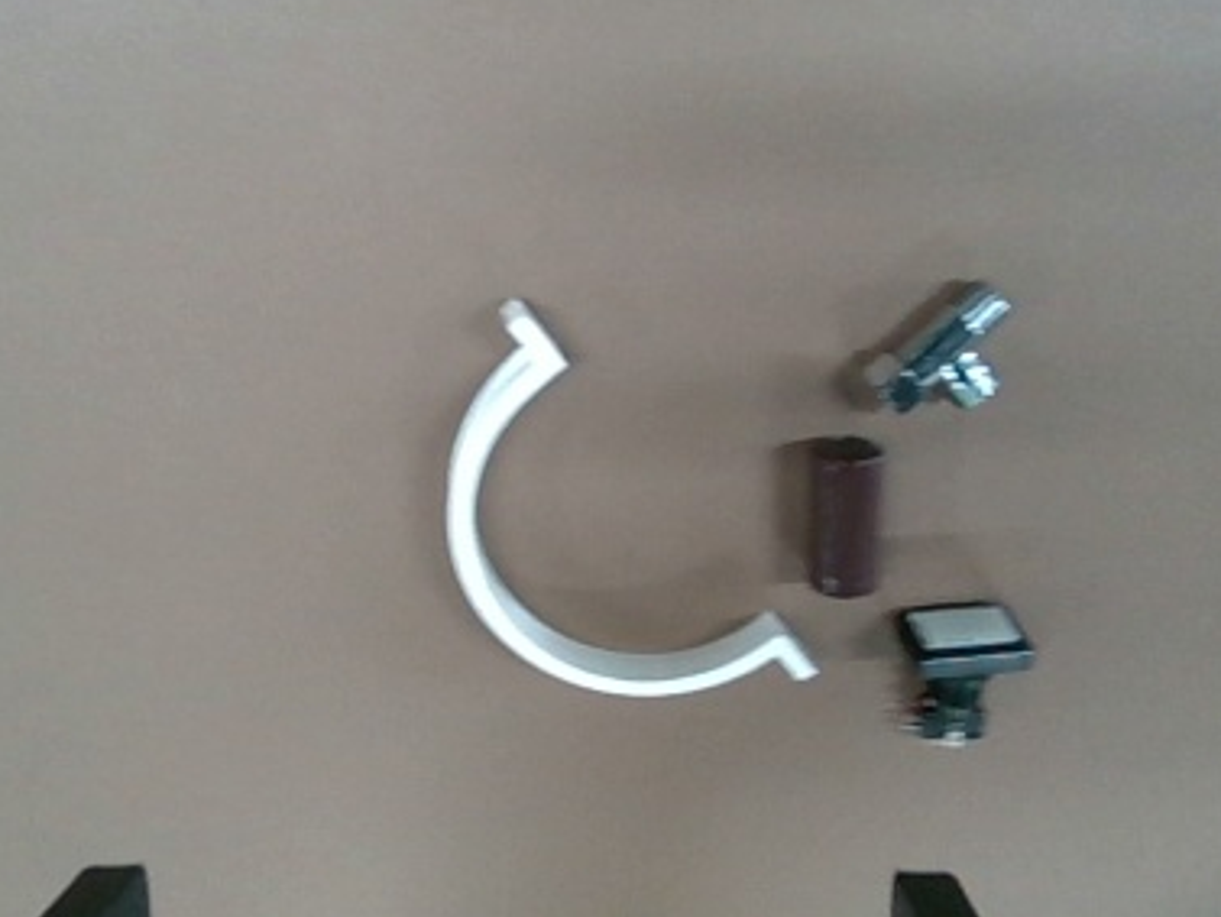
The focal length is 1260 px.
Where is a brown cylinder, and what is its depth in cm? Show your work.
Pixel: (843, 461)
Endpoints: (846, 439), (846, 597)
Apparent size = 597 − 439 = 158 px
Real size ≈ 6.5 cm
Distance from the camera = focal length × real size / apparent size = 1260 × 6.5 / 158 = 51.8 cm
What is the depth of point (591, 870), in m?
0.58
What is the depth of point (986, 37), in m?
0.47
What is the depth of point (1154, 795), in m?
0.60
